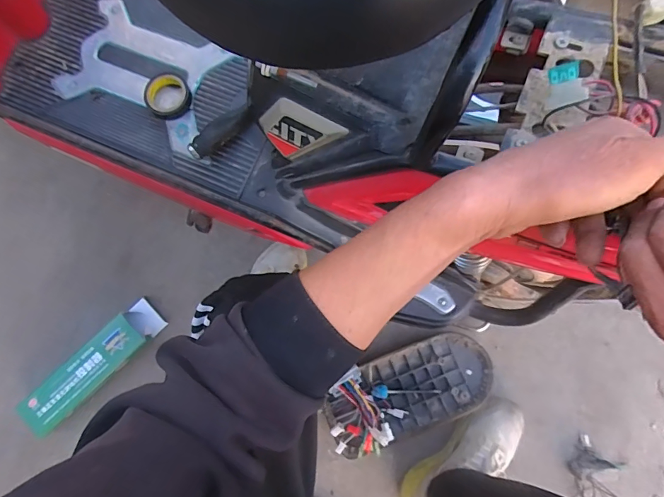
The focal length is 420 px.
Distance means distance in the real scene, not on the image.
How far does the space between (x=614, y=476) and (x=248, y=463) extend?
0.79 m

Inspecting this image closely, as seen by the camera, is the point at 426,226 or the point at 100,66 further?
the point at 100,66

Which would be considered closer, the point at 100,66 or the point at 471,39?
the point at 471,39

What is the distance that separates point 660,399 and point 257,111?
89.4 centimetres

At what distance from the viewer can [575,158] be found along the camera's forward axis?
235 millimetres

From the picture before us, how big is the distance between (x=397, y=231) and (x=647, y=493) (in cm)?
89.7

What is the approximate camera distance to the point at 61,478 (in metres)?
0.21

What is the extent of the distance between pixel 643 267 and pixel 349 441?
636 millimetres

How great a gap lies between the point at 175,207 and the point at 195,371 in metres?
0.66

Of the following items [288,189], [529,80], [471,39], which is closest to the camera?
[471,39]

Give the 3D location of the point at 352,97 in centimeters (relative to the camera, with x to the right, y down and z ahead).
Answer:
(1.7, -13.1, 36.7)

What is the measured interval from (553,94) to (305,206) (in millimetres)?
299

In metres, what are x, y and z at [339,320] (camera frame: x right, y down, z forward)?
(0.004, 0.047, 0.273)

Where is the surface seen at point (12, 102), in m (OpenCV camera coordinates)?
(-0.459, -0.210, 0.563)

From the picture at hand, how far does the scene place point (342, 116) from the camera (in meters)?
0.37

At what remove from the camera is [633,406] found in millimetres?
838

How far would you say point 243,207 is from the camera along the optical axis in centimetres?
55.2

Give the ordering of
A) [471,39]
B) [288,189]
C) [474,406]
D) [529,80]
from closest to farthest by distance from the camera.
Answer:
1. [471,39]
2. [529,80]
3. [288,189]
4. [474,406]

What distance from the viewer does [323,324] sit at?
27.5cm

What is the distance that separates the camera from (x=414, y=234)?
257mm

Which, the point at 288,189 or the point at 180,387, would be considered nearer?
the point at 180,387

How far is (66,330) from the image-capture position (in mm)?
843

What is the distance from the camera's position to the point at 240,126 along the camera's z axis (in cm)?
54.6
